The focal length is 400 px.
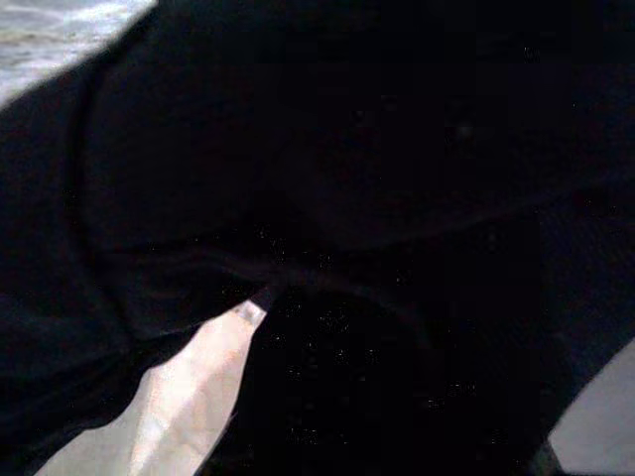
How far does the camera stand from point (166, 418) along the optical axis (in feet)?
2.212

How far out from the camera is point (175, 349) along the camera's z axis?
0.330 ft

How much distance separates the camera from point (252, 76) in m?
0.054

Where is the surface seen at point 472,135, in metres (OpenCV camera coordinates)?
(0.020, -0.013, 0.052)

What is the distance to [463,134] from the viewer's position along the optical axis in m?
0.053

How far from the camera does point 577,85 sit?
50 millimetres

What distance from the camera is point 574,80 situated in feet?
0.163

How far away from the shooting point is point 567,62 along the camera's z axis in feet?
0.162

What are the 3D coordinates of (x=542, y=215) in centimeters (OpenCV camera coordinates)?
(3.0, -0.2, 5.4)

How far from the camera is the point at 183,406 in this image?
688 mm

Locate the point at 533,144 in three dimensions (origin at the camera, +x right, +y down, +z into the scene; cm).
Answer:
(2.7, -1.1, 5.2)

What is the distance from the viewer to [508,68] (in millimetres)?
50
